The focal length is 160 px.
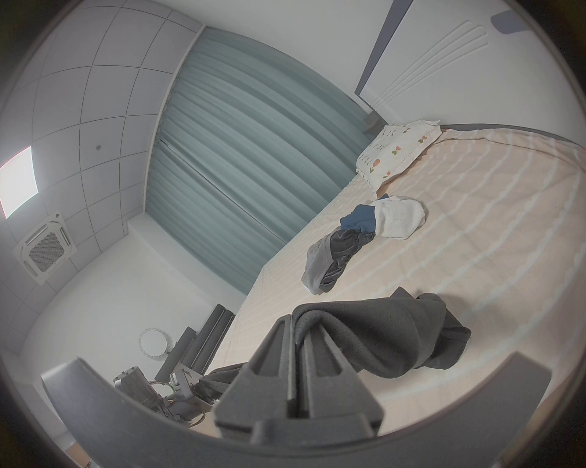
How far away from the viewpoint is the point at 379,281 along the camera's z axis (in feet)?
1.223

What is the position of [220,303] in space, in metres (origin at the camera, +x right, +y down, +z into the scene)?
(-1.313, 1.270, 2.590)

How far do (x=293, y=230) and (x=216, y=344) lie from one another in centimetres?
220.7

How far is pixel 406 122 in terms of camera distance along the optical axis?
678 millimetres

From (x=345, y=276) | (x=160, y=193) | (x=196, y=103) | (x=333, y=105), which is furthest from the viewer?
(x=160, y=193)

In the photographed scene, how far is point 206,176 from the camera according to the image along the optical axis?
1853 millimetres

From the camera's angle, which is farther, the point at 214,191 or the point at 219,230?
the point at 219,230

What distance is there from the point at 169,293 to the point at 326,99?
12.112 ft

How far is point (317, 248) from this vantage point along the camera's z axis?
0.581 m

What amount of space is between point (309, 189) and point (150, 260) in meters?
3.208

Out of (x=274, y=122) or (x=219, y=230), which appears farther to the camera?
(x=219, y=230)

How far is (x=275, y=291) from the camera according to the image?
0.972 m

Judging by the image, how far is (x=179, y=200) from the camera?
2.164 m

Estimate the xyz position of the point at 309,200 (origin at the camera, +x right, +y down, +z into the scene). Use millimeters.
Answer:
(191, -377, 1724)

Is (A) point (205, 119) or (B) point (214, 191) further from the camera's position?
(B) point (214, 191)

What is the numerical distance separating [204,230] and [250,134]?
1.626 m

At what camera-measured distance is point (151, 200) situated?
2.325 metres

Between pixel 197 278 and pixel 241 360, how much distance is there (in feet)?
7.991

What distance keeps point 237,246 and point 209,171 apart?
1.143 meters

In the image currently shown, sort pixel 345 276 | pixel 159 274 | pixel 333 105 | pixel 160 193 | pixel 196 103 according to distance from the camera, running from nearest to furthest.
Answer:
1. pixel 345 276
2. pixel 333 105
3. pixel 196 103
4. pixel 160 193
5. pixel 159 274

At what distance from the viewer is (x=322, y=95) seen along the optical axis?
3.844 ft

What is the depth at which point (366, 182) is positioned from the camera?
0.877 m

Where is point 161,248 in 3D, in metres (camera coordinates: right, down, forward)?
(-2.432, 0.271, 2.412)
